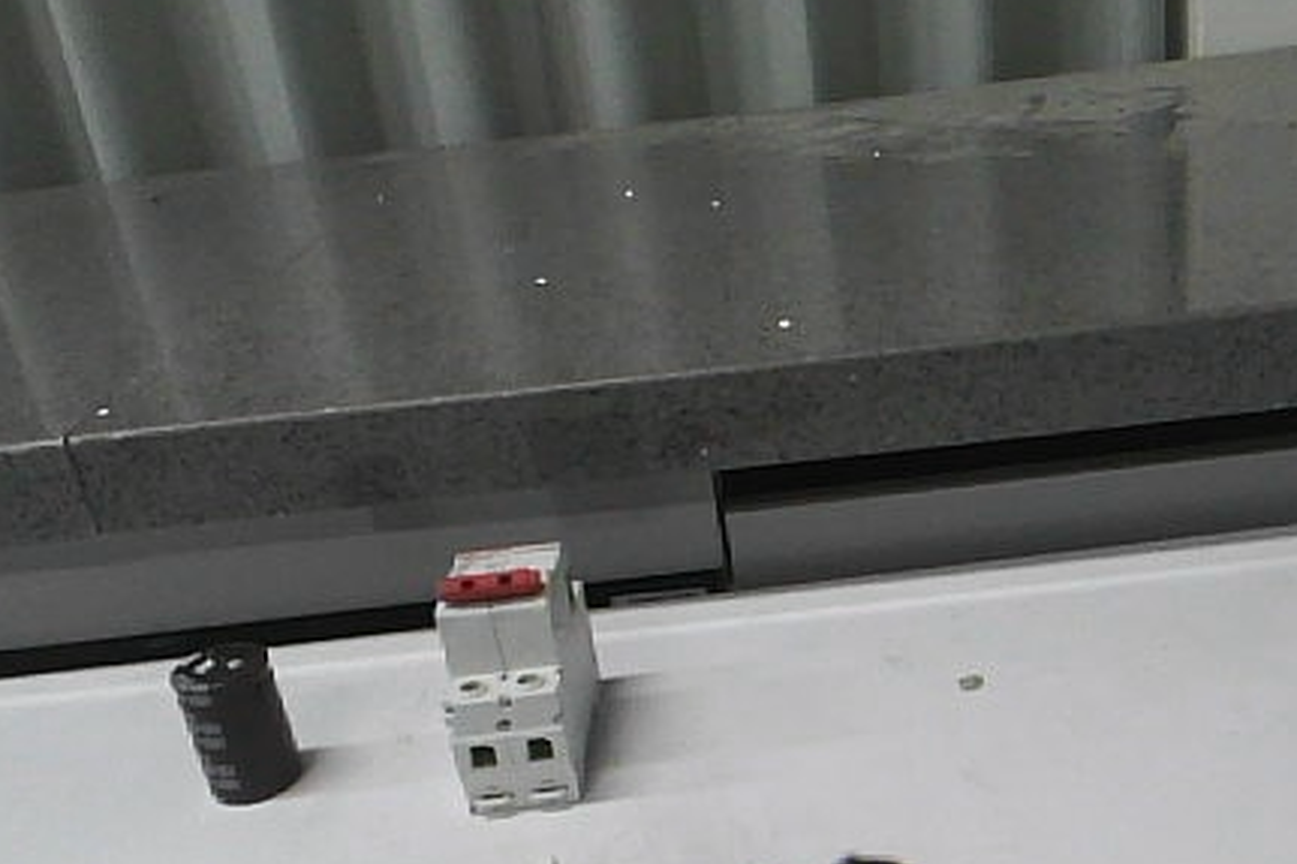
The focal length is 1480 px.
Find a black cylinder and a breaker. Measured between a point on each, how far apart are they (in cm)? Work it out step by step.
Black cylinder: at (224, 687), depth ≈ 47.5 cm
Breaker: at (513, 615), depth ≈ 45.5 cm
Offset in the image plane ≈ 9.9 cm
Depth offset = 47.5 - 45.5 = 2.0 cm
Straight-line distance = sqrt(offset in the image plane^2 + depth offset^2) = sqrt(9.9^2 + 2.0^2) = 10.1 cm
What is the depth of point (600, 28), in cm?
100.2
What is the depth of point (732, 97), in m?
1.040
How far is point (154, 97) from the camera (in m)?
1.101
